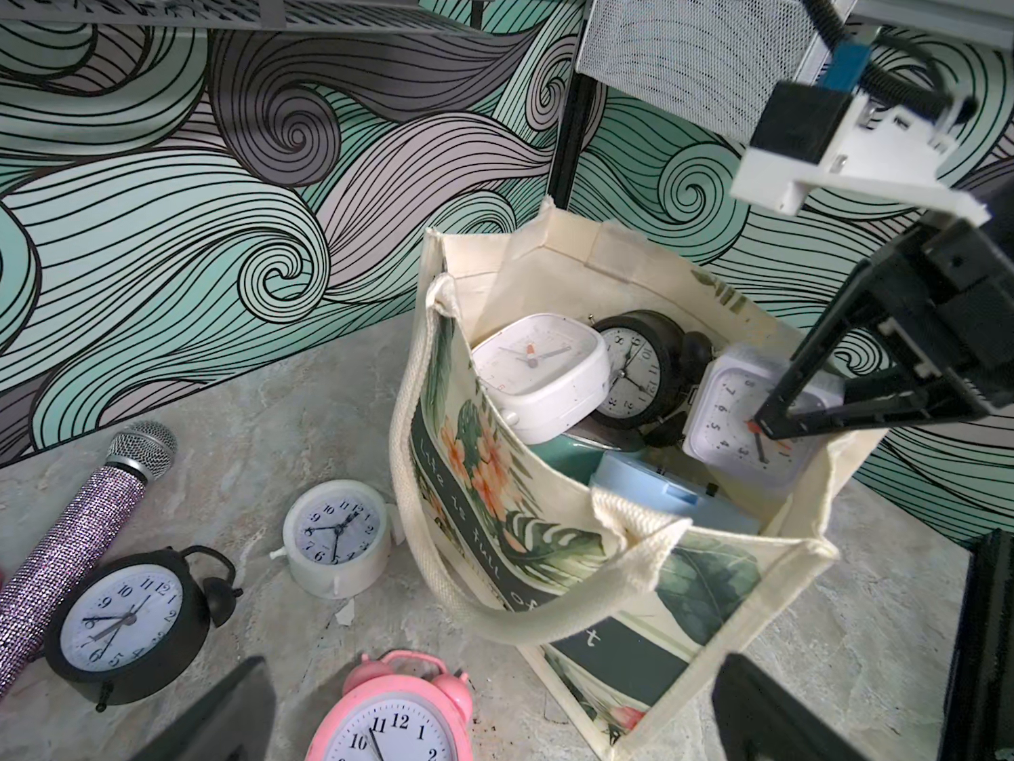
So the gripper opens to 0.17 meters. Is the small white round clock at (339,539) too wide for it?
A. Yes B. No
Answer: B
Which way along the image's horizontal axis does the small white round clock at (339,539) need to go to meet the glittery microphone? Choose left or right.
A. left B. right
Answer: A
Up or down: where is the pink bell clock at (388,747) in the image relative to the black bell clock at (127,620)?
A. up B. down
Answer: B
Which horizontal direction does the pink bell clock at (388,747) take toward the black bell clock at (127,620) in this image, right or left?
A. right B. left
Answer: B
